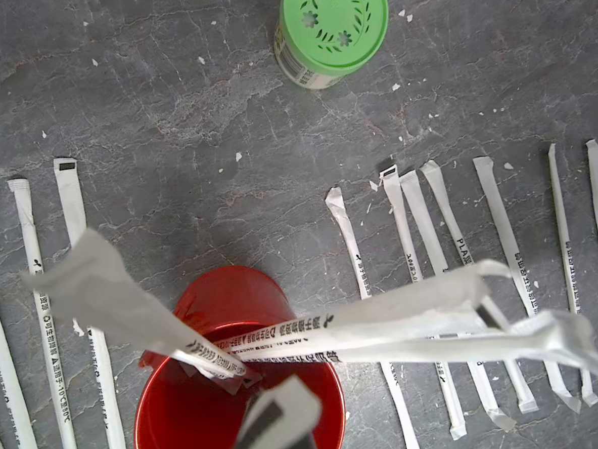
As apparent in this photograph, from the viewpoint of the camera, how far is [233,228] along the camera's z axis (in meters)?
0.255

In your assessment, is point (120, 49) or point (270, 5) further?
point (270, 5)

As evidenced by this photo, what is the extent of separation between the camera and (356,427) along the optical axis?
0.292 metres

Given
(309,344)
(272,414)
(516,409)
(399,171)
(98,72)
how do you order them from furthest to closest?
(516,409)
(399,171)
(98,72)
(309,344)
(272,414)

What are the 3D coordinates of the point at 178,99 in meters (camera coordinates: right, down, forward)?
(-0.087, -0.084, 0.238)

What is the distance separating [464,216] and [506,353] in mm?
236

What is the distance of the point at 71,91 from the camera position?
0.221m

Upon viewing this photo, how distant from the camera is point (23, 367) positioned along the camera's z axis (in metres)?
0.226

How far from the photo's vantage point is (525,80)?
0.306 metres

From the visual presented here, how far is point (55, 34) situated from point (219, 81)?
0.112 m

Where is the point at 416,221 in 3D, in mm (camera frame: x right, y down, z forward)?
(95, -2, 288)

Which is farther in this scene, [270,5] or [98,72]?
[270,5]

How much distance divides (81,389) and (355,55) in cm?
28.6

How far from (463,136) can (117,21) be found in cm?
27.8

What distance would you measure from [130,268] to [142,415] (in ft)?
0.396

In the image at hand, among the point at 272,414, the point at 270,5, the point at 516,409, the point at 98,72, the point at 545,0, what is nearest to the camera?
the point at 272,414

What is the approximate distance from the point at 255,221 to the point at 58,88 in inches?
6.31

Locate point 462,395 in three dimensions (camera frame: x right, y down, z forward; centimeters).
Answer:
(14.3, 14.1, 31.5)

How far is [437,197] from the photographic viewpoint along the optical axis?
0.290 m

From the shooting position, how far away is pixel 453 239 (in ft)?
0.975

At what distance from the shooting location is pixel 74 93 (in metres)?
0.222

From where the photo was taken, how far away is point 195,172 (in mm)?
245

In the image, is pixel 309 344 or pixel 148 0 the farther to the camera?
pixel 148 0
